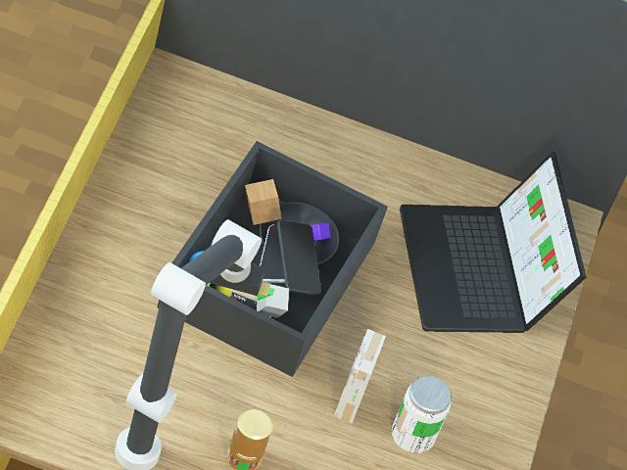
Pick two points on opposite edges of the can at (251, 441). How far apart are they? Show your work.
Actual span ≈ 6.3 cm
Endpoints: (233, 435), (266, 446)
Span in the image = √((266 − 233)² + (446 − 435)²) = 35 px
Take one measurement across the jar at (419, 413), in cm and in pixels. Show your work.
Actual span ≈ 8.5 cm
Endpoints: (400, 405), (441, 423)
Span in the image = √((441 − 400)² + (423 − 405)²) = 45 px
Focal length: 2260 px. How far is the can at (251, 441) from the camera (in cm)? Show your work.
Distance = focal length × actual span ÷ span in the image = 2260 × 6.3 ÷ 35 = 406.8 cm
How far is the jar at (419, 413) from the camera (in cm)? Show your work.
Distance = focal length × actual span ÷ span in the image = 2260 × 8.5 ÷ 45 = 426.9 cm
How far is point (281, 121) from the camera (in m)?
4.79
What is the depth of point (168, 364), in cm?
393.7
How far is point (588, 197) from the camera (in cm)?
480.2
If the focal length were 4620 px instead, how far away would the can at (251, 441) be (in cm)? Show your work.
Distance = focal length × actual span ÷ span in the image = 4620 × 6.3 ÷ 35 = 831.6 cm
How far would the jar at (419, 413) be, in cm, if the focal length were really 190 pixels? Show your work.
Distance = focal length × actual span ÷ span in the image = 190 × 8.5 ÷ 45 = 35.9 cm
